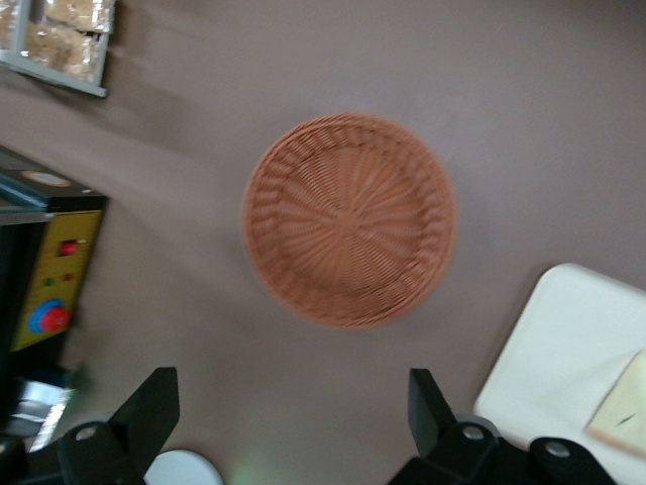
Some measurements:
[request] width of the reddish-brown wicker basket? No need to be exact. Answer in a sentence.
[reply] To fit around the reddish-brown wicker basket, the fingers should spread 29 cm.
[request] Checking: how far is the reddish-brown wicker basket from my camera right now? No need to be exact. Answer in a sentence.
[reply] Measured from the camera, the reddish-brown wicker basket is 57 cm away.
